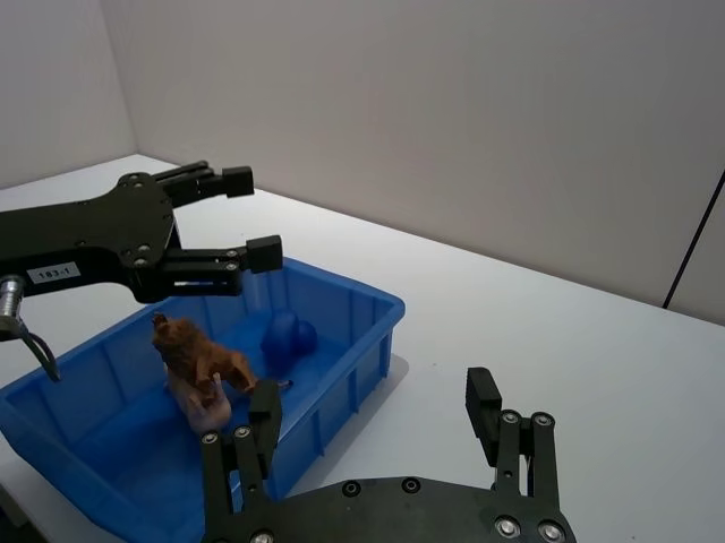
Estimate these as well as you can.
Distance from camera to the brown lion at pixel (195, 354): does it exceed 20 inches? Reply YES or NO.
NO
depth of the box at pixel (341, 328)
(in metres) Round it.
0.41 metres
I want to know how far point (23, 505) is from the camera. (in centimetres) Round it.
29 centimetres
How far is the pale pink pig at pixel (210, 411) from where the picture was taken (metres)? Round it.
0.32 metres
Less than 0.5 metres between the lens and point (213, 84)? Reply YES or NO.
NO
